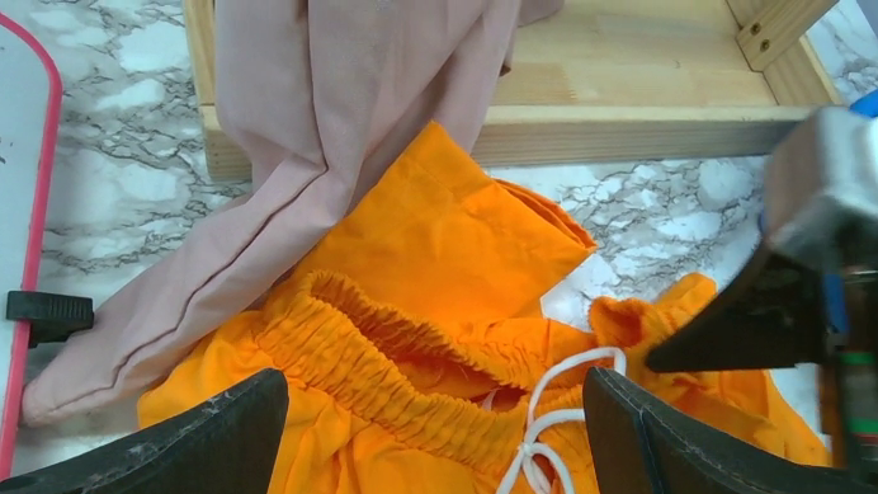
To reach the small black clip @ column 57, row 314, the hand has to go left.
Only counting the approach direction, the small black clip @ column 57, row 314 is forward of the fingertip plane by 8 cm.
